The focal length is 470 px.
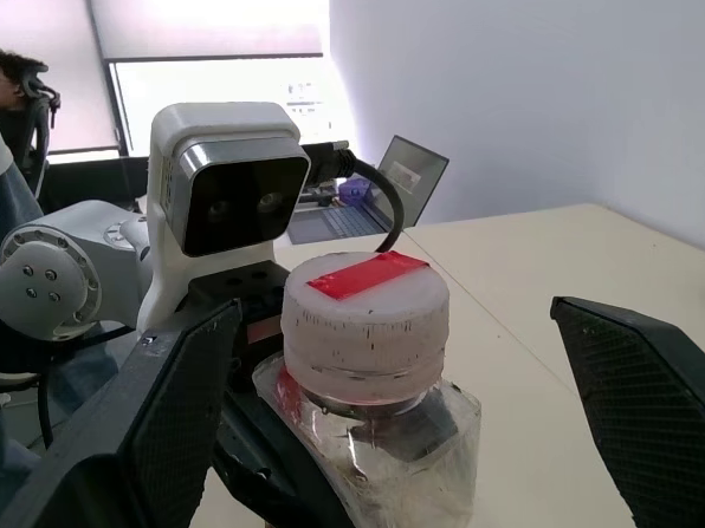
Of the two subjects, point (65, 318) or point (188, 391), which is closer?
point (188, 391)

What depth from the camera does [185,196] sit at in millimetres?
129

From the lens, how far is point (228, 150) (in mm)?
129

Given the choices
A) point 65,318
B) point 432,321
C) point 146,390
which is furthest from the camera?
point 65,318

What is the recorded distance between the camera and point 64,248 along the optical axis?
21.0cm

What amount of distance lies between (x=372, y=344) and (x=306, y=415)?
2.5cm

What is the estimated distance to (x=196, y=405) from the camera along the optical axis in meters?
0.075

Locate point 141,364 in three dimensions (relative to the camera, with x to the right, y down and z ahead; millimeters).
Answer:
(-32, 15, 69)

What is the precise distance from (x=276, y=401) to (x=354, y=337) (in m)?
0.034

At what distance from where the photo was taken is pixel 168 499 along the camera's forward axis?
0.213 ft

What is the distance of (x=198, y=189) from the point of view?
12.7 centimetres

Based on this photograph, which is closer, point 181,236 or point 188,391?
point 188,391

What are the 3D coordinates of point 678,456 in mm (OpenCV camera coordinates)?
(46, 27, 65)

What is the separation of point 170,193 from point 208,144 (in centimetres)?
1.9

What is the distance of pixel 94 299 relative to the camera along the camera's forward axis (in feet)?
0.707

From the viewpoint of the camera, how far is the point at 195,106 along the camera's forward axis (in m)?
0.134

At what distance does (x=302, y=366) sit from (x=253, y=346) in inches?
1.87

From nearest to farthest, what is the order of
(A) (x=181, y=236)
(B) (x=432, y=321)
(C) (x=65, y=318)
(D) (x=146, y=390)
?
(D) (x=146, y=390)
(B) (x=432, y=321)
(A) (x=181, y=236)
(C) (x=65, y=318)

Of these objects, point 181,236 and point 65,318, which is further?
point 65,318

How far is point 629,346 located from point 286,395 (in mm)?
69

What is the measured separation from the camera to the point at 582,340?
0.092 meters

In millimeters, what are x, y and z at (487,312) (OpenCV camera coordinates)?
(148, 53, 507)
